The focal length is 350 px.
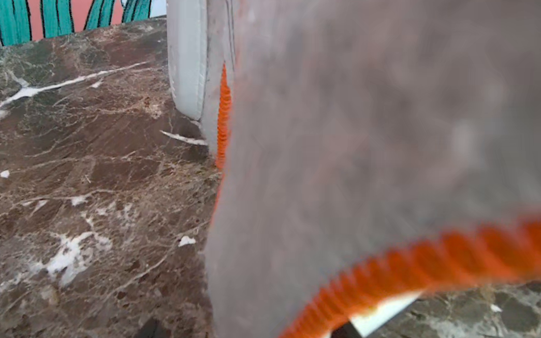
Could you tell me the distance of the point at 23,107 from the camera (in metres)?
0.26

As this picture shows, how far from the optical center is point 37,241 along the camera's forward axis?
19.0cm

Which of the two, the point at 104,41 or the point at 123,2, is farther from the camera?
the point at 123,2

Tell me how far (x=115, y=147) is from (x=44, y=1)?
0.722 ft

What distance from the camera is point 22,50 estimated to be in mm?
307

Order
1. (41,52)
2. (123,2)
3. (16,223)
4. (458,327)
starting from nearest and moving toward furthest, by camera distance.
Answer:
(458,327) → (16,223) → (41,52) → (123,2)

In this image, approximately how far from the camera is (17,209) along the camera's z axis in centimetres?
20.2

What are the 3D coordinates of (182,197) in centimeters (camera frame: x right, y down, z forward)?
(-5.4, 1.5, 20.9)

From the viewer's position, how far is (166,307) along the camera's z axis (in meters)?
0.17

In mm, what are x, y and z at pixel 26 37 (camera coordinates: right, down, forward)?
(-266, -134, 349)

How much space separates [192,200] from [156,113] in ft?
0.27

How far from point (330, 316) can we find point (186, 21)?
14.5 cm

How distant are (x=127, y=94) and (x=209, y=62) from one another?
0.424ft

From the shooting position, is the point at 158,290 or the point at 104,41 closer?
the point at 158,290

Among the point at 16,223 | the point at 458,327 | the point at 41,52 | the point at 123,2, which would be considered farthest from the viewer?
the point at 123,2

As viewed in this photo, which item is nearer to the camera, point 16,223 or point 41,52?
point 16,223

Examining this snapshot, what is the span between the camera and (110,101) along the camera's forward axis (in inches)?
10.36

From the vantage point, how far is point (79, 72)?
28.6 centimetres

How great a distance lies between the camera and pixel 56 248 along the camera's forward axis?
18.8 cm

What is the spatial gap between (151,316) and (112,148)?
0.12 meters

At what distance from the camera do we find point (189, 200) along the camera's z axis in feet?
0.68

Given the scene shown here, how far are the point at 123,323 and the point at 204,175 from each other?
0.290 ft

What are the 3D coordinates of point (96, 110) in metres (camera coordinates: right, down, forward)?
(-0.135, -0.043, 0.256)
